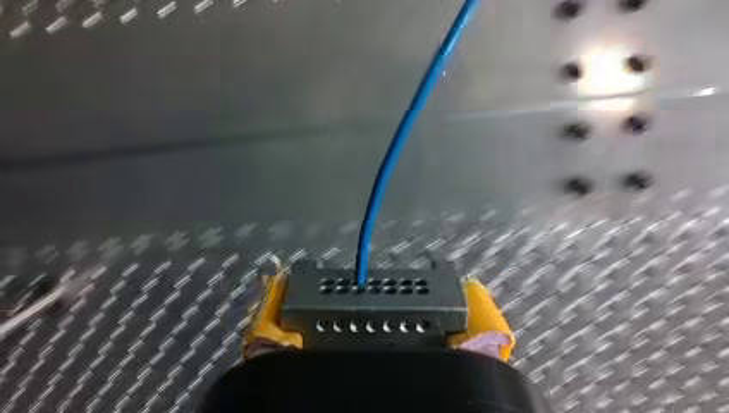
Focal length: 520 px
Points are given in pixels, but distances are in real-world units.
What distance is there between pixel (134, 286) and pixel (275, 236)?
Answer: 0.092 m
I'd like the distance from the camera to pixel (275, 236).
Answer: 0.296 m
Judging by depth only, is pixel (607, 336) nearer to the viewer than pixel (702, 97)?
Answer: No
